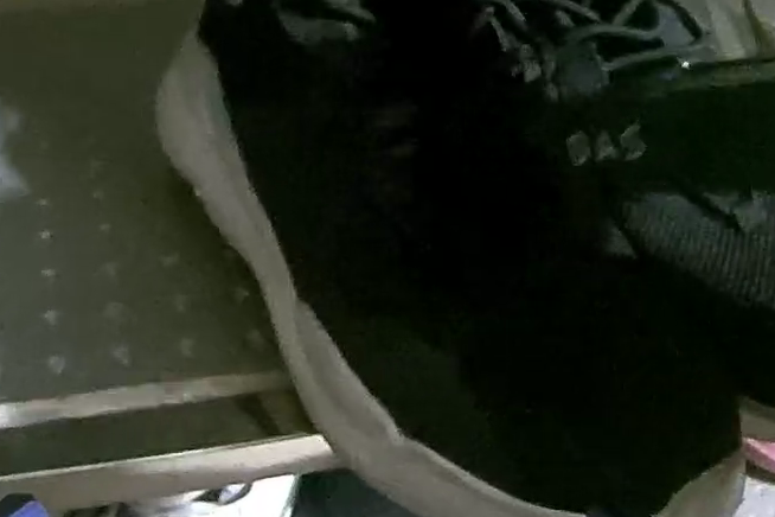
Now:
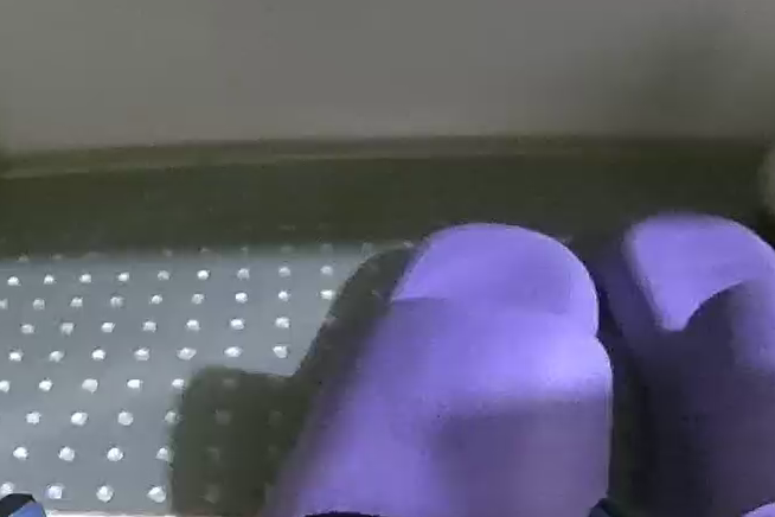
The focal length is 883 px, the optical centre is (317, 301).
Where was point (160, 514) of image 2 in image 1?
out of view
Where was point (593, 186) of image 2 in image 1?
[95, 34]
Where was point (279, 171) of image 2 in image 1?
out of view
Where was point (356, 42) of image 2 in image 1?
out of view
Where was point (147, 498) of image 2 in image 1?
out of view
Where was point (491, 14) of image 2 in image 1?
out of view
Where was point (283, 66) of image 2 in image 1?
out of view
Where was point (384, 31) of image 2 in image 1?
out of view
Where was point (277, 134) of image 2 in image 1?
out of view
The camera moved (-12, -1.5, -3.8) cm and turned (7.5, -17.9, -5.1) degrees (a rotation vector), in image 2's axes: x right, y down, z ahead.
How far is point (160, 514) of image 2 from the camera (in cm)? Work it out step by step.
In image 1: out of view, so can't triangulate
Estimated depth ≈ 30.3 cm
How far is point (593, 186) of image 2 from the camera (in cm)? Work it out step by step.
In image 1: (95, 34)
Lens distortion: too large to triangulate
Estimated depth ≈ 47.2 cm
